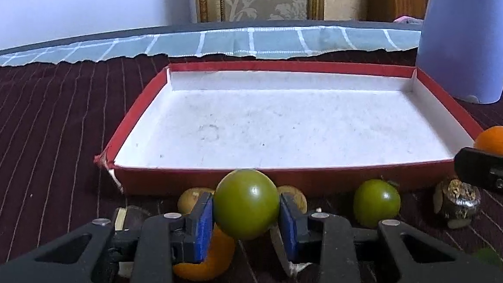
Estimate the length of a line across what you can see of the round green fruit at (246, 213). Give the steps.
True size: about 3.1 cm
Opposite edges: (246, 169), (246, 239)
Size in the image = 239 - 169 = 70 px
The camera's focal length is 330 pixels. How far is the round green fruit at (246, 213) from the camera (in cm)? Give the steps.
Depth = focal length * true size / size in the image = 330 * 3.1 / 70 = 14.6 cm
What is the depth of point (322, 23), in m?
0.645
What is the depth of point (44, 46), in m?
0.646
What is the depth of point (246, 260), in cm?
19.2
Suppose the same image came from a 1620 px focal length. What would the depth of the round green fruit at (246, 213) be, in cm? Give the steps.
Depth = focal length * true size / size in the image = 1620 * 3.1 / 70 = 71.7 cm
